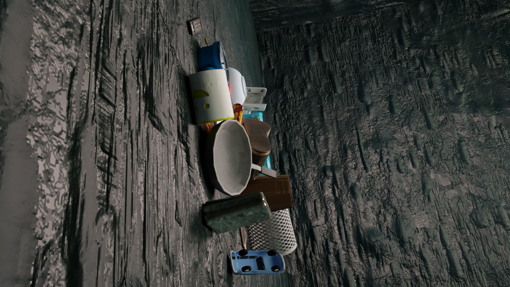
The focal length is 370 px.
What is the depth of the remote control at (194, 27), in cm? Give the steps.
Edge pixels: (193, 19), (197, 32)
Physical size across the view ≈ 3.5 cm
Apparent size = sqrt((197 - 193)^2 + (32 - 19)^2) = 14 px
Depth = focal length * physical size / apparent size = 370 * 3.5 / 14 = 92.5 cm
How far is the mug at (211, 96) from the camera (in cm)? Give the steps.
Edge pixels: (206, 70), (215, 121)
Physical size across the view ≈ 11.2 cm
Apparent size = sqrt((215 - 206)^2 + (121 - 70)^2) = 52 px
Depth = focal length * physical size / apparent size = 370 * 11.2 / 52 = 79.7 cm
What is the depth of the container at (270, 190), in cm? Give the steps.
Edge pixels: (239, 194), (292, 194)
Physical size across the view ≈ 15.9 cm
Apparent size = 292 - 239 = 53 px
Depth = focal length * physical size / apparent size = 370 * 15.9 / 53 = 111.0 cm
